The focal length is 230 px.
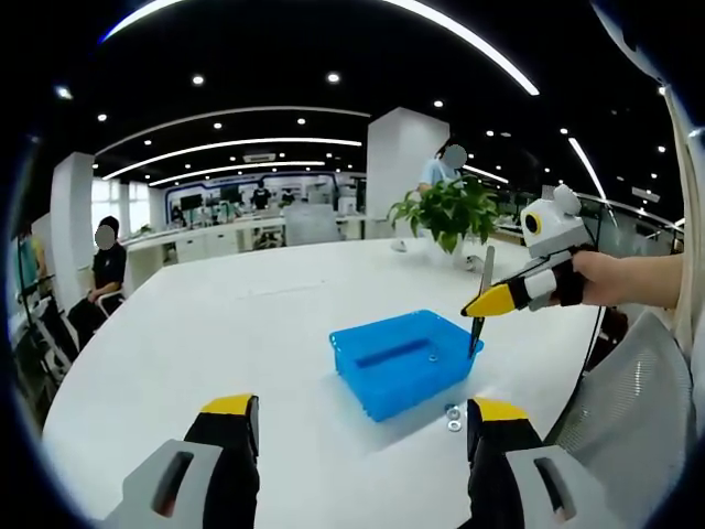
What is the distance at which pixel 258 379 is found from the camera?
271 millimetres

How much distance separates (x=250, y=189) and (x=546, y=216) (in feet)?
19.008

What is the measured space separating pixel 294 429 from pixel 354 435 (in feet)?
0.208

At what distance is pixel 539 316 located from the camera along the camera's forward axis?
43.8 centimetres

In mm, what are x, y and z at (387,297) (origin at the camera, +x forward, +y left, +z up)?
(547, -53, -24)

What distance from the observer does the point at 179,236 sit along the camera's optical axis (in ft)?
6.583

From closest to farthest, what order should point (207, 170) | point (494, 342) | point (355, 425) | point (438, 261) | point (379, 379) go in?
point (355, 425) → point (379, 379) → point (494, 342) → point (438, 261) → point (207, 170)

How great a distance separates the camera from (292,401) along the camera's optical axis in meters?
0.243

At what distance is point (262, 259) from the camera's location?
875 millimetres

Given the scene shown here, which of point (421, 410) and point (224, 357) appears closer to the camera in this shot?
point (421, 410)

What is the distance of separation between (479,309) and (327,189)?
215.10 inches

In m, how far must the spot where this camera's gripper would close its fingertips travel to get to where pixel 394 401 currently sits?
0.120

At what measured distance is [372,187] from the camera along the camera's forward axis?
3.676m

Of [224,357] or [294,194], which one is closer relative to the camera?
[224,357]

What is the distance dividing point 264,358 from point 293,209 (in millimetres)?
1649

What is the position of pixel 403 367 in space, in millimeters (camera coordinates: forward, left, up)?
(304, -54, -111)

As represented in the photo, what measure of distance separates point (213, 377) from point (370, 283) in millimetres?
461

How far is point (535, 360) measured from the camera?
0.970 feet

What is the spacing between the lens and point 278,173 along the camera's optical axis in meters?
4.768

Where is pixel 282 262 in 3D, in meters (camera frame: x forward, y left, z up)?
(0.828, 0.308, 0.090)

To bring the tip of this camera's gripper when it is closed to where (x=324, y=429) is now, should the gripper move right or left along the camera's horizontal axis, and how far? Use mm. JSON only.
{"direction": "left", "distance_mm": 46}

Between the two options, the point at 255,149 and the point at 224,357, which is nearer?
the point at 224,357

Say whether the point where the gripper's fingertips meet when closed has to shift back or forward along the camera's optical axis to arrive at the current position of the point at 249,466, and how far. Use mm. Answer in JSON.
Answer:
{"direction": "back", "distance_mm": 59}

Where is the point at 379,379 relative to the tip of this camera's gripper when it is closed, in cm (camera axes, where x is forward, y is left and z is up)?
(16.6, -1.5, -6.1)

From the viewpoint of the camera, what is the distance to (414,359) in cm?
32.1

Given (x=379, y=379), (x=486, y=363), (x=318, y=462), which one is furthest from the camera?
(x=486, y=363)

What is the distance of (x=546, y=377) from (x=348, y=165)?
5833mm
